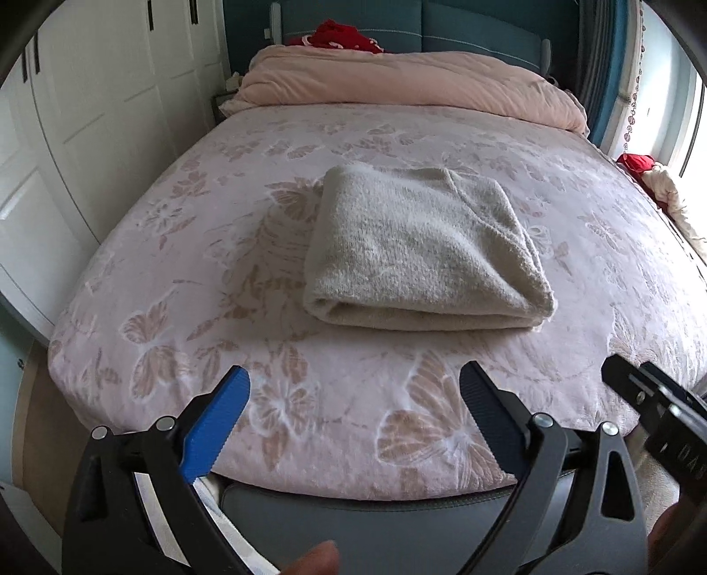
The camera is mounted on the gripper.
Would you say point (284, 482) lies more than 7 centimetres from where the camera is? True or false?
True
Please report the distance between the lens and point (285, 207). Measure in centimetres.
37.8
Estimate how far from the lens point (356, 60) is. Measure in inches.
30.6
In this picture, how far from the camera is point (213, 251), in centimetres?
32.0
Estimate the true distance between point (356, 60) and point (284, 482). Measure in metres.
1.191
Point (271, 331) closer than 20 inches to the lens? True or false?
True
